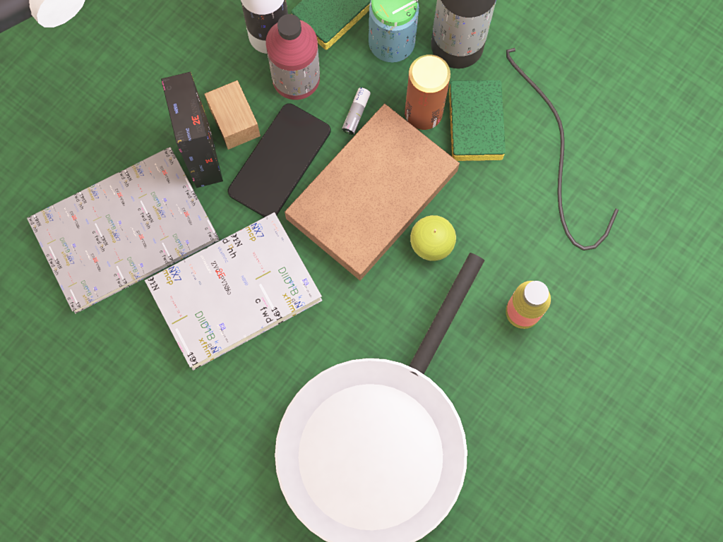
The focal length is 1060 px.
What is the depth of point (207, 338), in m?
1.376
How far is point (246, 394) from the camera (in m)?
1.384
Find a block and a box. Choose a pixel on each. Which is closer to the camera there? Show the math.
Block: pixel (232, 114), depth ≈ 143.5 cm
Box: pixel (191, 129), depth ≈ 129.6 cm
Comparison: 129.6 < 143.5
Closer: box
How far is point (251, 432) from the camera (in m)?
1.372
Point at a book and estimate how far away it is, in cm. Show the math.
Location: (233, 291)
Edge pixels: (168, 325), (298, 257)
Apparent span = √((298 − 168)² + (325 − 257)²) = 147 px
Physical span ≈ 19.3 cm
Distance from the camera = focal length × physical span / apparent span = 1060 × 19.3 / 147 = 139.2 cm
